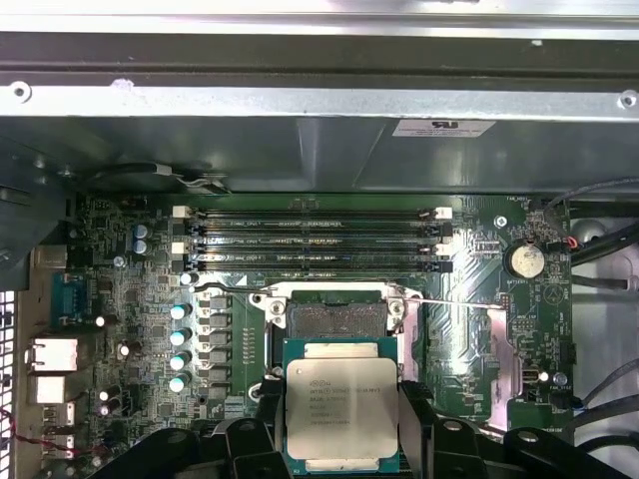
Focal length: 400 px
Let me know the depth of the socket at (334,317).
23.3 centimetres
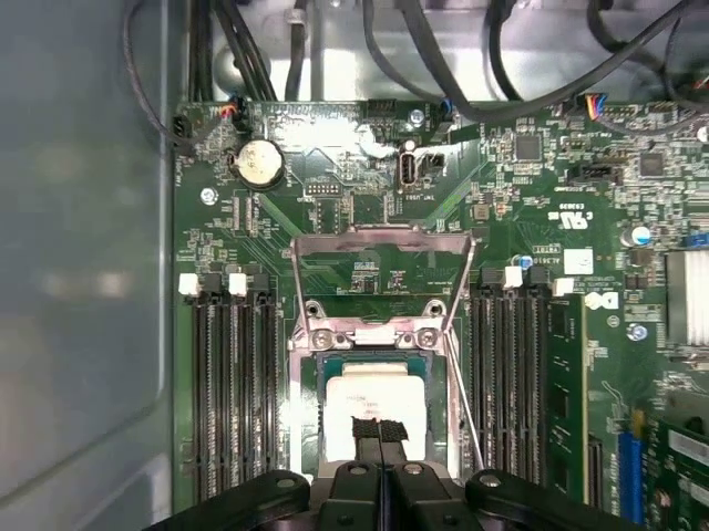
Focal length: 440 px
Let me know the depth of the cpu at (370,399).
19.0 centimetres
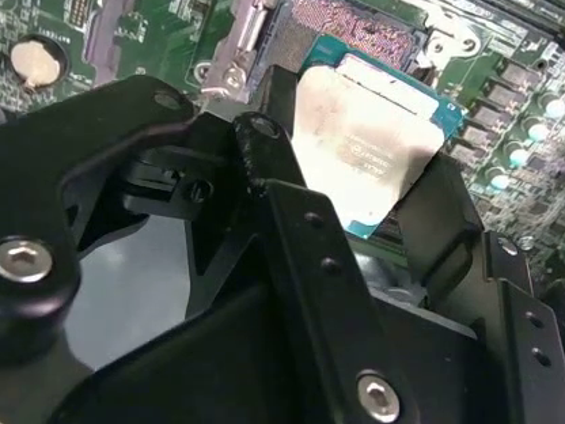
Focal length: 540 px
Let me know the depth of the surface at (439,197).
14.2 centimetres
